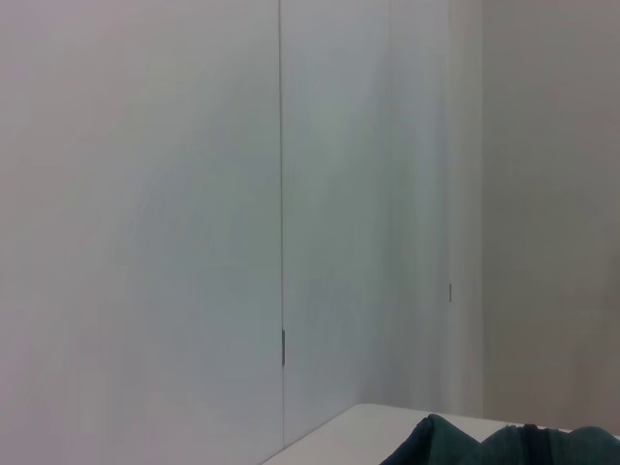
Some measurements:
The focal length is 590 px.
Q1. Depth check: which is nearer the camera, the pale panelled wall @ (280, 194) or the point at (553, 337)?
A1. Closer: the pale panelled wall @ (280, 194)

Q2. Find out if the point at (176, 89) is farther than 40 cm from the camera
Write 1 for yes and 0 for no.
A2. 1

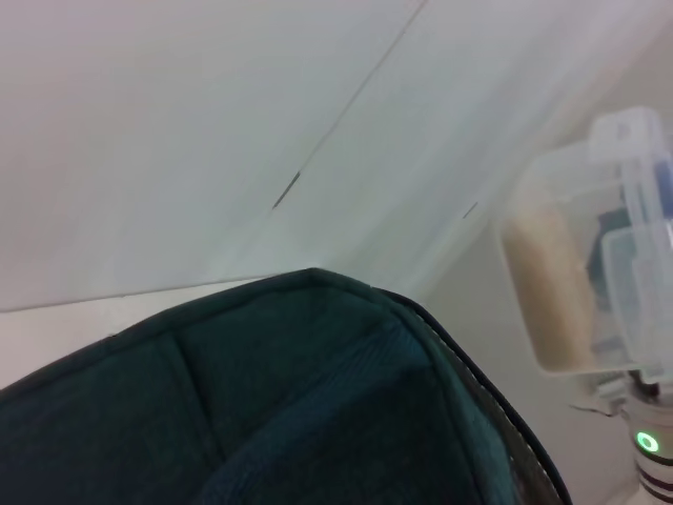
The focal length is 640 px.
Q3. Depth check: which is nearer the camera, the point at (342, 61) or the point at (114, 45)?
A3. Closer: the point at (114, 45)

Q4. Find out if the point at (422, 167) is farther than 200 cm from the camera
Write 1 for yes and 0 for no.
A4. 0

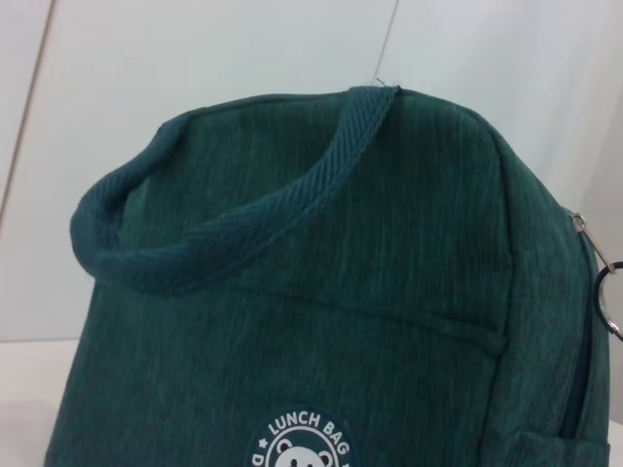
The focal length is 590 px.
Q5. Depth check: which is nearer the camera, the point at (567, 146) or the point at (181, 60)?
A5. Closer: the point at (181, 60)

Q6. Find out if the point at (378, 45) is farther than 40 cm from the camera
Write 1 for yes and 0 for no.
A6. 1

